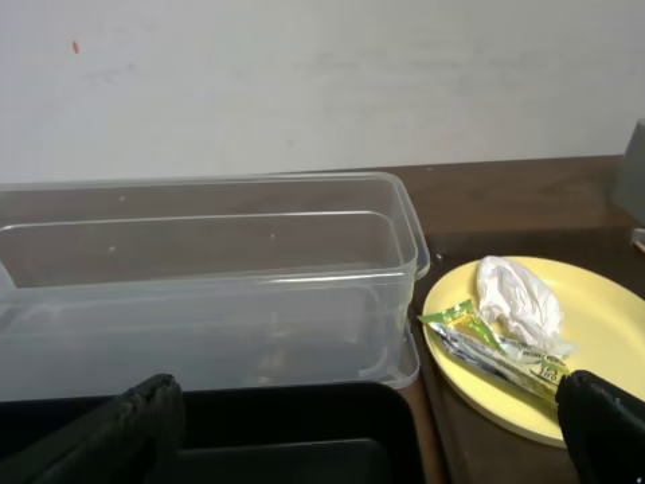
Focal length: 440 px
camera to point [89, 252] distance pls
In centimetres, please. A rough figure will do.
The camera is 37 cm from point [89, 252].

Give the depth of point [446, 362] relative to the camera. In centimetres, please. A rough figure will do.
About 29 cm from the camera.

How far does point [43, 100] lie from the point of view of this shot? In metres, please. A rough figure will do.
Maybe 0.54 m.

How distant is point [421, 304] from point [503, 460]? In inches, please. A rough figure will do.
Somewhere around 6 in.

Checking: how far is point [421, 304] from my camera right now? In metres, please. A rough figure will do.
It's about 0.36 m away.

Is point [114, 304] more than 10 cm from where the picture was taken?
yep

